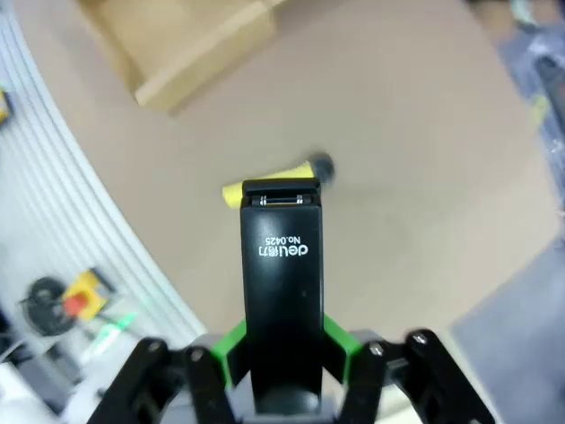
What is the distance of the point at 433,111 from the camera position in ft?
1.29

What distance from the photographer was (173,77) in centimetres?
31.5

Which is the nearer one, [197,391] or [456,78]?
[197,391]

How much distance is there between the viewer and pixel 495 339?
137.8 centimetres

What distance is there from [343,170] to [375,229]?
9.2cm

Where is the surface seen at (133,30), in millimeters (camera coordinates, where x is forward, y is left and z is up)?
(379, 212, 261)

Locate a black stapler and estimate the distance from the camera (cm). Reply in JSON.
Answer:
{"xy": [282, 266], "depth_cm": 11.4}

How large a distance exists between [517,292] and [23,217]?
1.99 m

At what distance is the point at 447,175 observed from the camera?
41.0 centimetres

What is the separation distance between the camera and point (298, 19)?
0.38m

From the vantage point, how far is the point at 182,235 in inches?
17.13

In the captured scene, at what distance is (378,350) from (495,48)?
487mm

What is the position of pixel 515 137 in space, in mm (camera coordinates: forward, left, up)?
(393, -351, 114)

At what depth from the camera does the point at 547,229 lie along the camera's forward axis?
16.54 inches

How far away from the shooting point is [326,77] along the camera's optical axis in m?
0.39

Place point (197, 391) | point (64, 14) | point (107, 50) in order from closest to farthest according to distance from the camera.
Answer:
1. point (197, 391)
2. point (107, 50)
3. point (64, 14)

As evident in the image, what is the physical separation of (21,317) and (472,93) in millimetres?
1070

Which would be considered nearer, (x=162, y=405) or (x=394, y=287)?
(x=162, y=405)
